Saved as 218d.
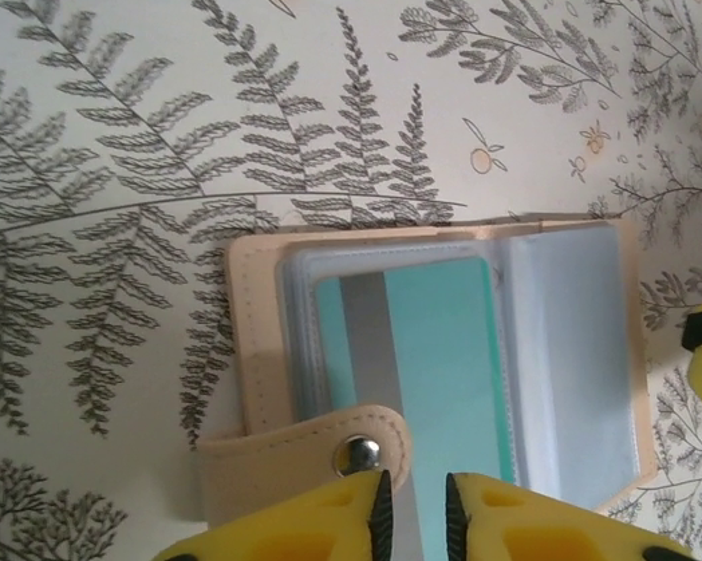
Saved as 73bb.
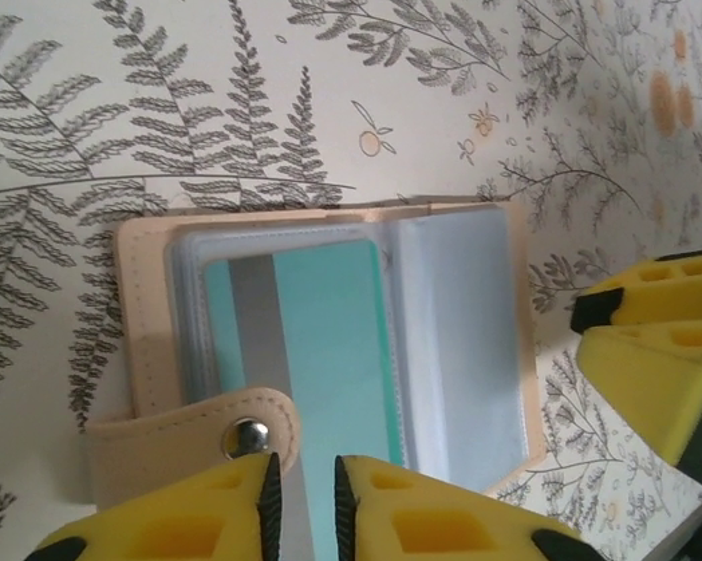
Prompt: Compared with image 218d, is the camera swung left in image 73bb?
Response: No.

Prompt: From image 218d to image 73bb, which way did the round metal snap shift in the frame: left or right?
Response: Left.

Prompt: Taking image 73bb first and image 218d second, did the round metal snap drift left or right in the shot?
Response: Right.

